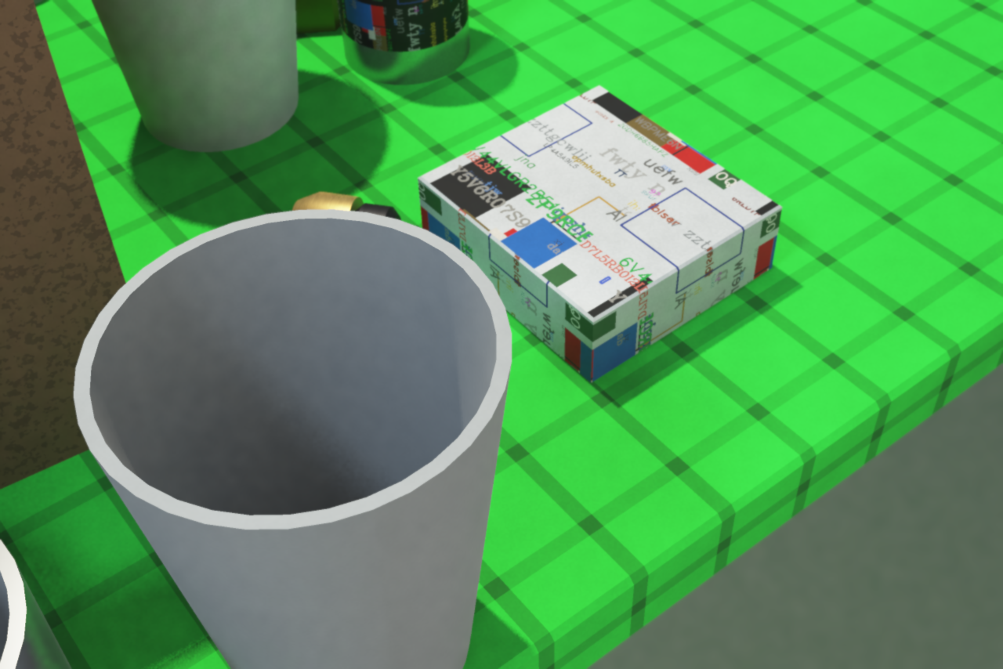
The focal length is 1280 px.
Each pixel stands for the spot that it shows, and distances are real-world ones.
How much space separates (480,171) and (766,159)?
0.363 feet

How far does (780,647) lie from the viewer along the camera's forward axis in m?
1.176

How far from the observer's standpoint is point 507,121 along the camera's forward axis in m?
0.474

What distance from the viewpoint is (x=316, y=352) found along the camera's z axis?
30.0 centimetres

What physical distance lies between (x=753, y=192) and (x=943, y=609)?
91.9cm

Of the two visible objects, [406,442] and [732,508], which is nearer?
[406,442]

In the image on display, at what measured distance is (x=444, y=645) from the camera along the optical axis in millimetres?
288

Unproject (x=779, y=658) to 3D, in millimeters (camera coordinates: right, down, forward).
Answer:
(254, 296, 1168)

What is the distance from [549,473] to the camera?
0.359 m

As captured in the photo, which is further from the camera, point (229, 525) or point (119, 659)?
point (119, 659)

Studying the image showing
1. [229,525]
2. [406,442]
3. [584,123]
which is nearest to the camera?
[229,525]

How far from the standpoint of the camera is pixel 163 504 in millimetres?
224

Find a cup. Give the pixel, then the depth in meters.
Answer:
[305, 421], 0.312 meters

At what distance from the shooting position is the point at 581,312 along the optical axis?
1.201 feet

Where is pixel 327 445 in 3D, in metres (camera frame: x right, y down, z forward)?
(-0.043, 0.028, 0.318)

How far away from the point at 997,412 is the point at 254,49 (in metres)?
1.125

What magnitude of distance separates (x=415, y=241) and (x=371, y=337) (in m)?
0.033

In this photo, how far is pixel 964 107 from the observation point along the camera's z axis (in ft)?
1.550
